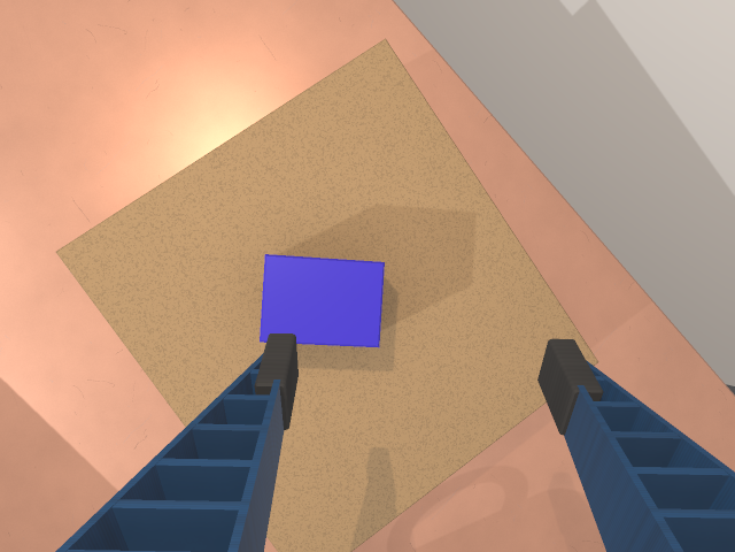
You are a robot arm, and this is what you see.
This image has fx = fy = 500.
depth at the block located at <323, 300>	24 cm
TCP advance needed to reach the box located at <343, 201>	16 cm
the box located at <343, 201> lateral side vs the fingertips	left
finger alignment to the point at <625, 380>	right 18 cm / down 17 cm
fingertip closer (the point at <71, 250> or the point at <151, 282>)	the point at <151, 282>
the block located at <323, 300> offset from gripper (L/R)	left 4 cm
